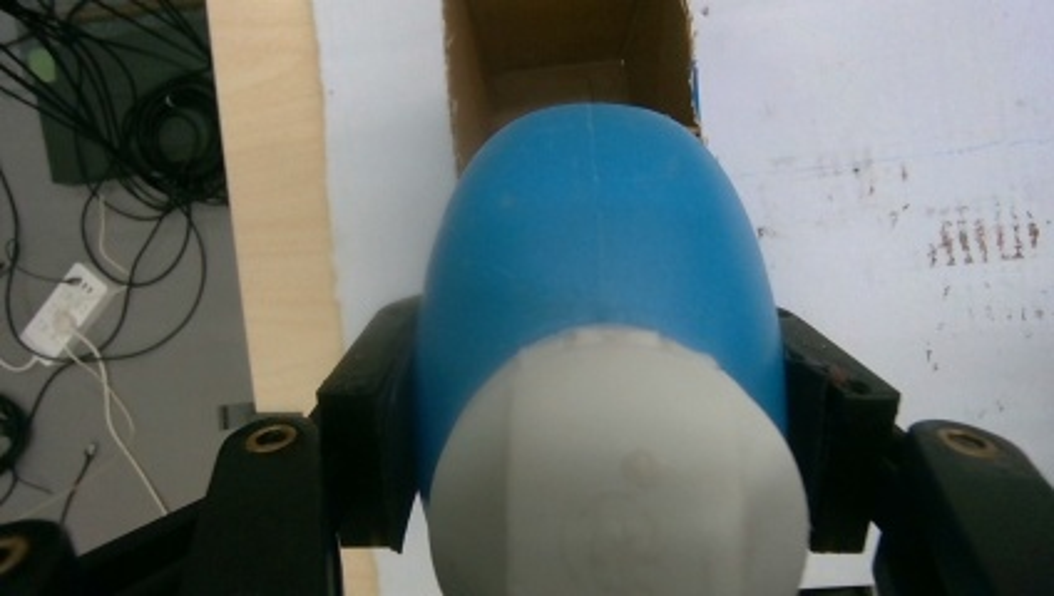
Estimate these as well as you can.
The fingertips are 11 in off the table.
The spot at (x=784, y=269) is 0 in above the table.
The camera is 16 in above the table.
